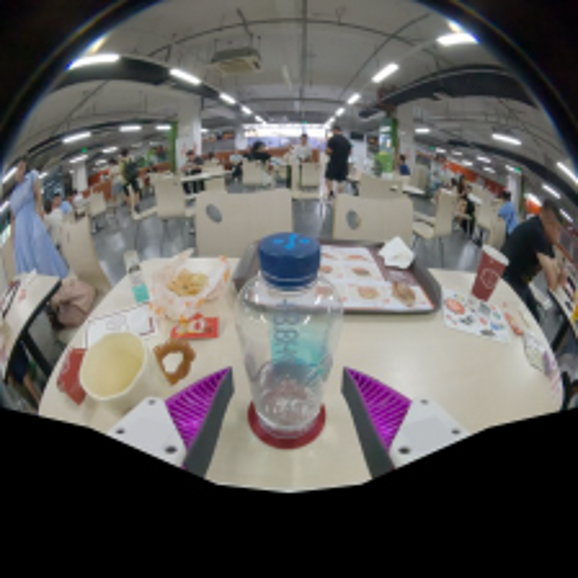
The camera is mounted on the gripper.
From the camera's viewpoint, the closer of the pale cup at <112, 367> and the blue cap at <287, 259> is the blue cap.
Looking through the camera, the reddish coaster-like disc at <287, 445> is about 19.8 cm away.
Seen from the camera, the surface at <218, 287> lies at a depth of 39.4 cm.
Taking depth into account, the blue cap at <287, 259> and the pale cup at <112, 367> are 24.5 cm apart.
